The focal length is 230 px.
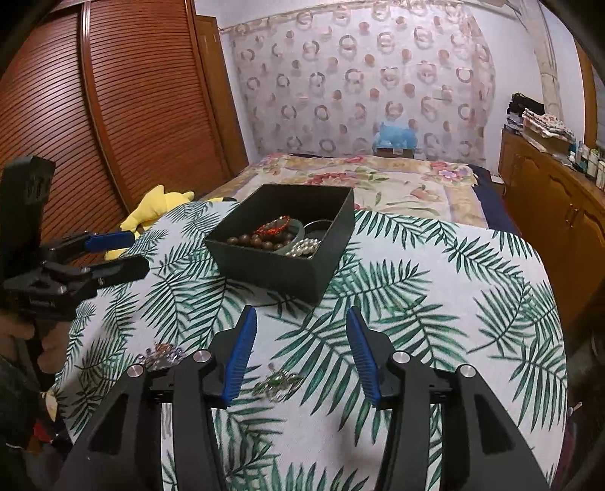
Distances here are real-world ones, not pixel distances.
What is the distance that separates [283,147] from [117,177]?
5.653 feet

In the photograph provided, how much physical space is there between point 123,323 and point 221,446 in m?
0.214

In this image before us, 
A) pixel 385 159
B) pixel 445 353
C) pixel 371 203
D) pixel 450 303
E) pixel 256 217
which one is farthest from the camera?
pixel 385 159

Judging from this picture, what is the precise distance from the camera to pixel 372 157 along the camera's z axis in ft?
4.152

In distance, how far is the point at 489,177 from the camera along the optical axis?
93.1cm

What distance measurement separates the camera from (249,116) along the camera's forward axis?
2035 millimetres

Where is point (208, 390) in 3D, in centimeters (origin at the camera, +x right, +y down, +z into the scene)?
(-3.0, 4.5, 6.3)

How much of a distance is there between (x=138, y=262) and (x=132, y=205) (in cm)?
97.8

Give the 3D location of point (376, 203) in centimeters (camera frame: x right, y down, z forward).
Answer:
(30.5, -21.2, 90.2)

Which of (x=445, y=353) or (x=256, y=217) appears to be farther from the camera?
(x=256, y=217)

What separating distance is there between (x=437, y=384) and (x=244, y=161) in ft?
8.441

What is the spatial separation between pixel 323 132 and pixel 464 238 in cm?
199.9

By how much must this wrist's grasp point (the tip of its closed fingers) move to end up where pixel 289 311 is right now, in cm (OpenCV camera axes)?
(-1.2, 1.7, 8.6)

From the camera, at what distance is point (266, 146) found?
2217 mm

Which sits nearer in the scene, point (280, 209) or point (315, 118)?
point (280, 209)

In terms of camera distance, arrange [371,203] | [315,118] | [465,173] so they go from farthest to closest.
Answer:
[315,118] > [465,173] > [371,203]

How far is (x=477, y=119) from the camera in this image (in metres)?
1.235

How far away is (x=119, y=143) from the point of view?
2.258ft

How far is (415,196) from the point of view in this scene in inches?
35.12

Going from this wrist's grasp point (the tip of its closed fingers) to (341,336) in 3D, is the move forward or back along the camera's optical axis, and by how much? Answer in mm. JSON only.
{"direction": "forward", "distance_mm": 57}

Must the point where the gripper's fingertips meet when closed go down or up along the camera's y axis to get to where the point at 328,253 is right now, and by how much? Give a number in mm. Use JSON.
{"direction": "up", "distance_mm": 37}

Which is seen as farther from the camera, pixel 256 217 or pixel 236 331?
pixel 256 217

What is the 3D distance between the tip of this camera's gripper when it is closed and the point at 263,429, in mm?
96

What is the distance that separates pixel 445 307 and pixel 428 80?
6.540ft

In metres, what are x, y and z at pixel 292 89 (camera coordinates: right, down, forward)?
(-0.079, -1.494, 1.715)

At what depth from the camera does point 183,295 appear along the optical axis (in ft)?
0.841

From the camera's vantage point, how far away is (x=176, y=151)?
99.7 cm
